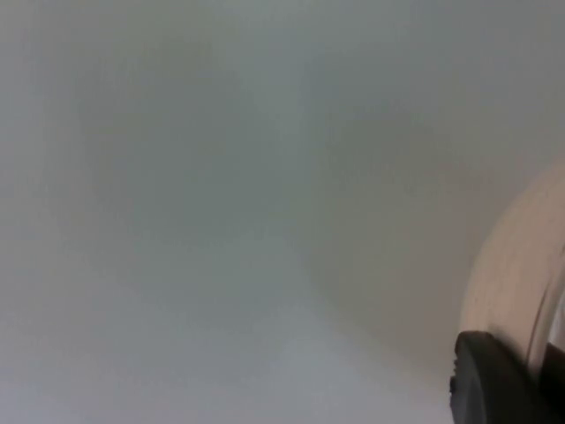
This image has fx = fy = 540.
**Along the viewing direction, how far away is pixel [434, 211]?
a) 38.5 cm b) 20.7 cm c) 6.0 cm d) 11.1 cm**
b

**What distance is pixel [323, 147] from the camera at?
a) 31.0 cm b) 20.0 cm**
b

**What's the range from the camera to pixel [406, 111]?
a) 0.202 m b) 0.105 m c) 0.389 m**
a

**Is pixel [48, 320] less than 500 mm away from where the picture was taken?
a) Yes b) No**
a

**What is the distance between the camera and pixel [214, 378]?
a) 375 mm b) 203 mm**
b

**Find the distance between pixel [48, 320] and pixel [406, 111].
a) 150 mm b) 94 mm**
a

